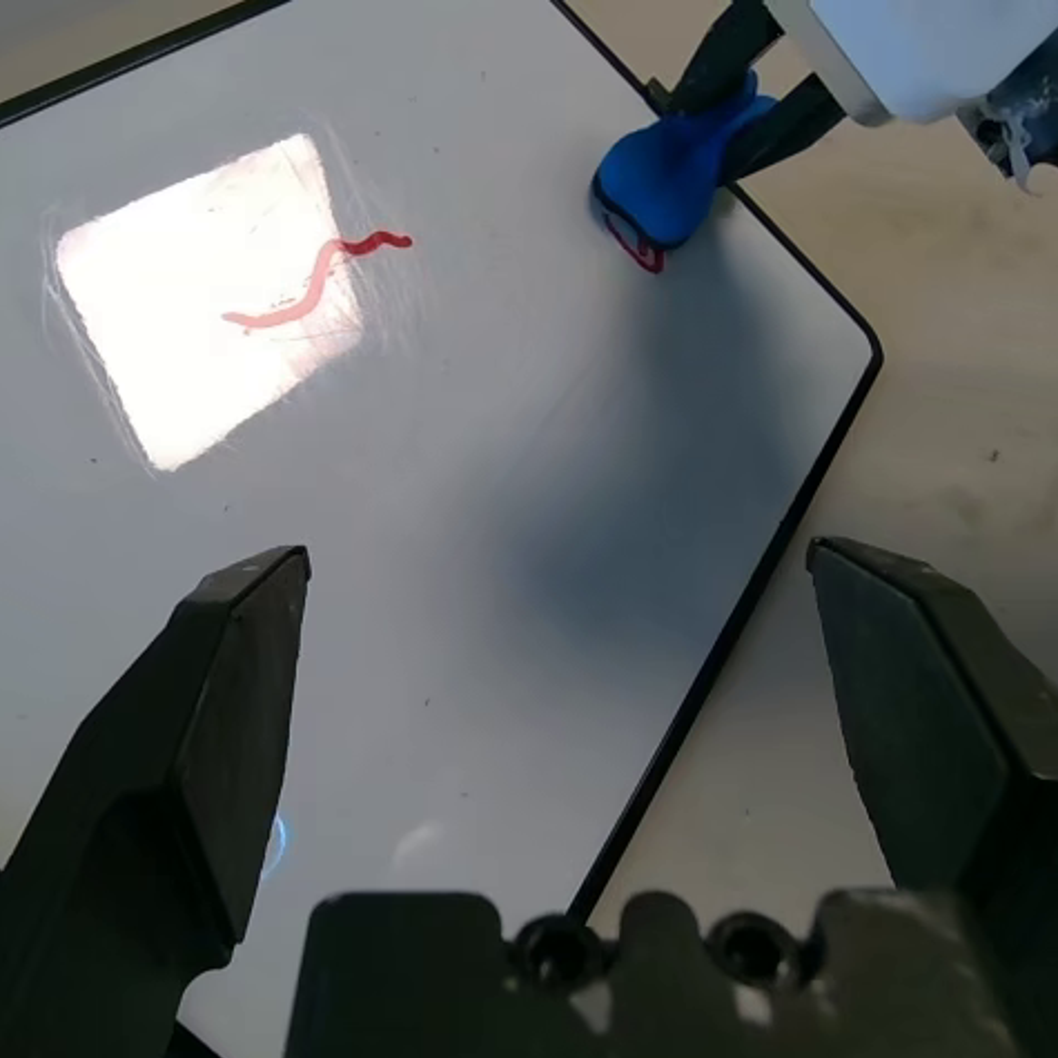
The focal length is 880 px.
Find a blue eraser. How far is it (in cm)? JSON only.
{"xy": [660, 177], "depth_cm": 27.1}
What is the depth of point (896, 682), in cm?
9.3
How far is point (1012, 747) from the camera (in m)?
0.074
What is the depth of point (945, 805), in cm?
8.3
